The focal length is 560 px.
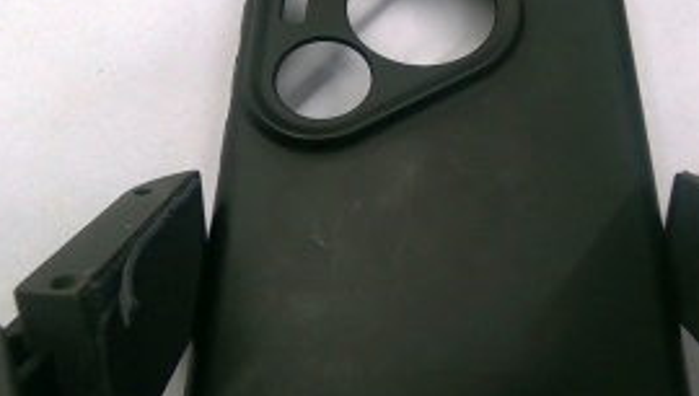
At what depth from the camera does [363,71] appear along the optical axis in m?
0.11

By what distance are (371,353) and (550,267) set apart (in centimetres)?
2.9

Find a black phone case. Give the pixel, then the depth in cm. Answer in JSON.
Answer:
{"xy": [436, 208], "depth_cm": 8.7}

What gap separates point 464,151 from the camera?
9.0cm

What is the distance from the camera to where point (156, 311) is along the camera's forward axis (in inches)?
2.89

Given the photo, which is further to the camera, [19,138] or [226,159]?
[19,138]

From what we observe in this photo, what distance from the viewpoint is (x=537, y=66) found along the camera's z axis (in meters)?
0.10

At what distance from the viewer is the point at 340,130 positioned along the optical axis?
3.59 inches

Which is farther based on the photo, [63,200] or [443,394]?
[63,200]

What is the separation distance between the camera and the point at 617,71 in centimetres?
9.6

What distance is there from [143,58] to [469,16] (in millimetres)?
70

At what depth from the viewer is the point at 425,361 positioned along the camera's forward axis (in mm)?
78

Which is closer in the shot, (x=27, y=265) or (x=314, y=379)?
(x=314, y=379)

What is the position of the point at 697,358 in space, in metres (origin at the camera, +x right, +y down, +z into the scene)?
(0.054, 0.025, 0.083)

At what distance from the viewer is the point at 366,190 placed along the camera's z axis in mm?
89

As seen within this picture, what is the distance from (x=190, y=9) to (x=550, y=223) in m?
0.09

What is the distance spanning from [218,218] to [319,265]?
0.060 feet

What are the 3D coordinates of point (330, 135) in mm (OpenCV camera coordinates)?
(-3, -10, 91)
